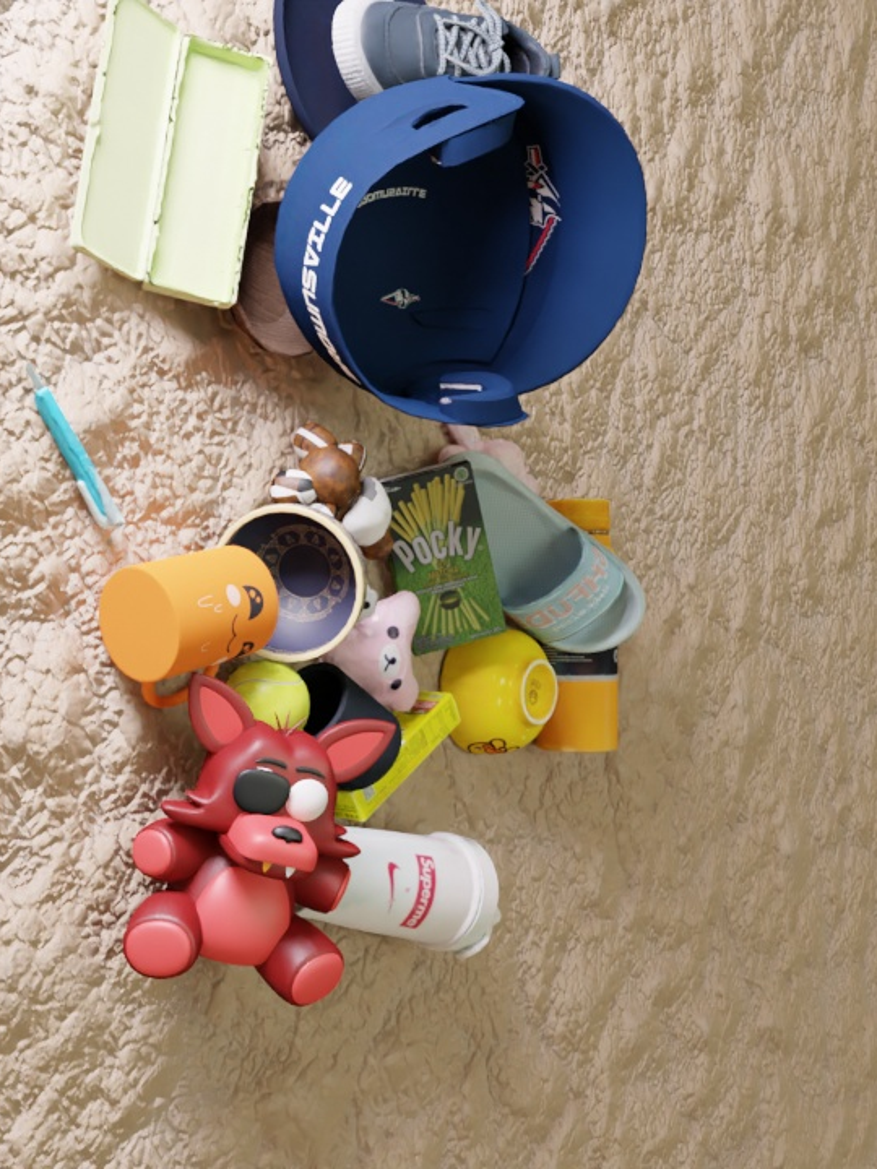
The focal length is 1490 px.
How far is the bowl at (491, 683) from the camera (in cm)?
130.8
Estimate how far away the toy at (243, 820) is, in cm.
100.8
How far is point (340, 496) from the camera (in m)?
1.11
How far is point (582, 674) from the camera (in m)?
1.34
